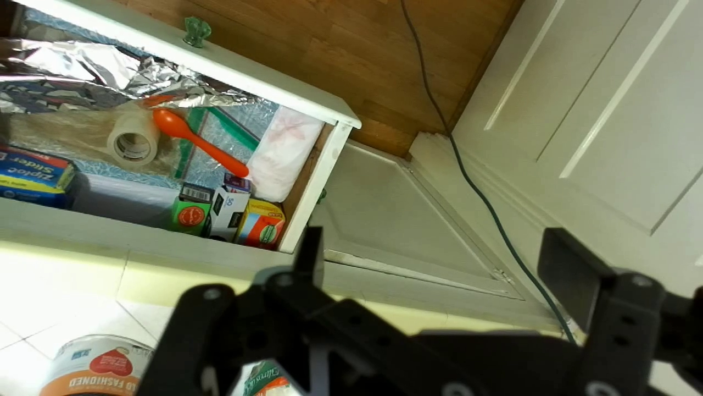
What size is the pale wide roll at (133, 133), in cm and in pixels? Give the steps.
True size ≈ 7.8 cm
Edges: (129, 167), (137, 110)
Size in pixels = √((137 - 129)² + (167 - 110)²) = 58 px
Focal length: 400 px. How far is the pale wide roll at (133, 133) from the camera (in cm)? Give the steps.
Depth = focal length × true size / size in pixels = 400 × 7.8 / 58 = 53.8 cm
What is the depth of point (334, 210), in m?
0.824
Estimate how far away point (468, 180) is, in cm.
118.6
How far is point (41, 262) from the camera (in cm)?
40.8
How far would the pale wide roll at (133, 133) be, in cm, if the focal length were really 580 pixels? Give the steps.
Depth = focal length × true size / size in pixels = 580 × 7.8 / 58 = 78.0 cm
